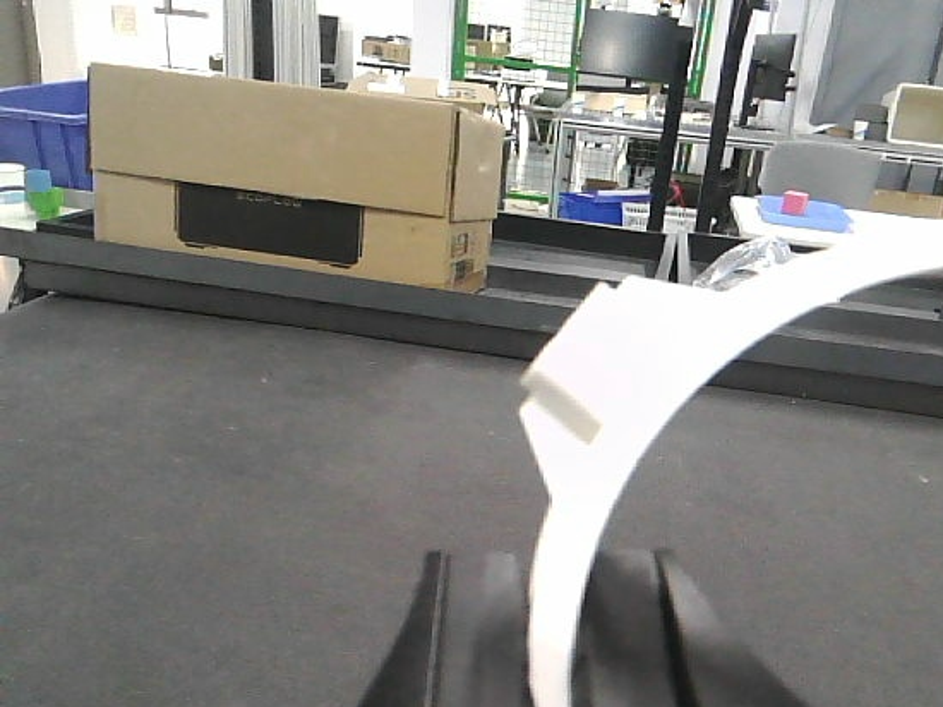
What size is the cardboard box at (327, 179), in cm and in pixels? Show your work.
Physical span ≈ 50.5 cm
Opposite edges: (91, 149), (496, 202)
Span in pixels = √((496 - 91)² + (202 - 149)²) = 408 px
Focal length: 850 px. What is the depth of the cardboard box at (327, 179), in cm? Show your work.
Depth = focal length · physical span / span in pixels = 850 · 50.5 / 408 = 105.2 cm
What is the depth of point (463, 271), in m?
1.122
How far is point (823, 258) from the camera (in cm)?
9.9
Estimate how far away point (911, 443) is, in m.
0.915
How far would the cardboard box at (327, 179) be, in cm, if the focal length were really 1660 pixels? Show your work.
Depth = focal length · physical span / span in pixels = 1660 · 50.5 / 408 = 205.5 cm
